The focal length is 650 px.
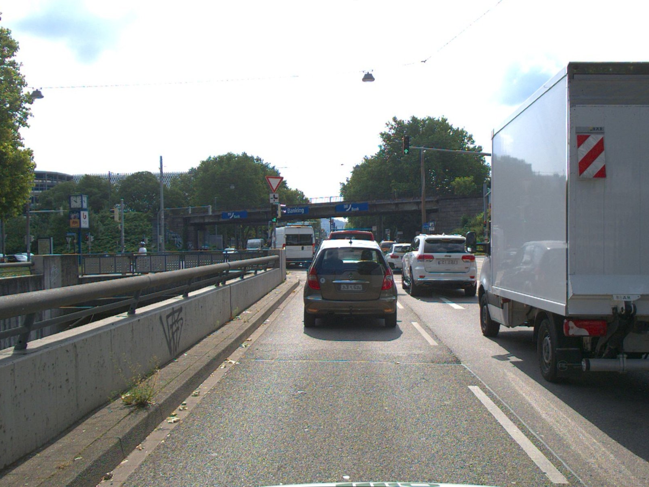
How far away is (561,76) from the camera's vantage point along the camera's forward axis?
21.3ft

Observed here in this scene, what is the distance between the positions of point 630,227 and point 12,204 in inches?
1568

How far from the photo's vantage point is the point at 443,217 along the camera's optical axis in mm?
76781

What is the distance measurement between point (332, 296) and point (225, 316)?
2.02 m

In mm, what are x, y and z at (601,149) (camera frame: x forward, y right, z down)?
(6396, 2755, -884)

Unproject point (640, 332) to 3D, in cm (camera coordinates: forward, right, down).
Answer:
(639, 314, 85)

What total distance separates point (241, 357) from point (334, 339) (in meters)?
2.21

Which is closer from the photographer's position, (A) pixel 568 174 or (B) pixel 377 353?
(A) pixel 568 174

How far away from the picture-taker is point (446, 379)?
7.49 metres

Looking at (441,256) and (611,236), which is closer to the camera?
(611,236)

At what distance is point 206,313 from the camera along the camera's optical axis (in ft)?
32.8

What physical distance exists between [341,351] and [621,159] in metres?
4.65

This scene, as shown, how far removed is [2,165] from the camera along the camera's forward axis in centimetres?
3848

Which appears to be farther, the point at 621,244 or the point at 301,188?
the point at 301,188

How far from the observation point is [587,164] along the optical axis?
20.7 ft

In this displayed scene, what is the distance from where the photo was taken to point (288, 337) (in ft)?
35.5

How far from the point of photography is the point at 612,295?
20.6 feet

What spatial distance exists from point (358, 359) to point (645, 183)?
4.20 meters

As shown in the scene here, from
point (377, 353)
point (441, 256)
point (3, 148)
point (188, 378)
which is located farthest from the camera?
point (3, 148)

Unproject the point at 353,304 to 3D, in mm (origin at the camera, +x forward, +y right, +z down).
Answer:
(12065, 529, 1081)

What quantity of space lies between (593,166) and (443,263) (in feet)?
41.3

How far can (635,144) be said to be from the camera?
639cm

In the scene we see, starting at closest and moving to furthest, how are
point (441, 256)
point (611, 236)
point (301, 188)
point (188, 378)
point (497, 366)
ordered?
point (611, 236)
point (188, 378)
point (497, 366)
point (441, 256)
point (301, 188)
